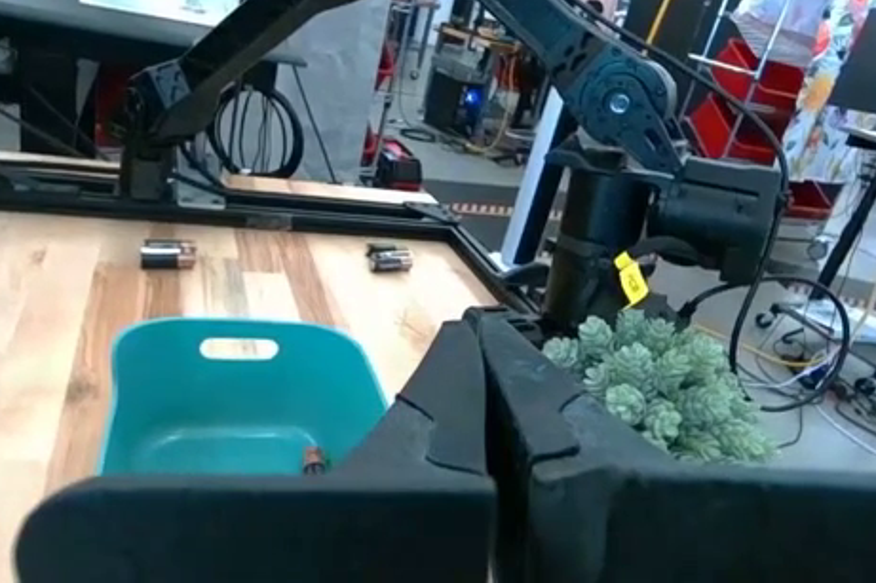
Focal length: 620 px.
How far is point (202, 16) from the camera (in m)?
1.11
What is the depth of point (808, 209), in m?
3.96
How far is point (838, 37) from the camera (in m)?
3.40
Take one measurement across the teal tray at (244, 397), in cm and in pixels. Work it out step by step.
Actual size ~ 15.2 cm
Edge pixels: (112, 396), (382, 393)
Size in pixels = sqrt((382 - 112)**2 + (396 - 393)**2) = 270 px
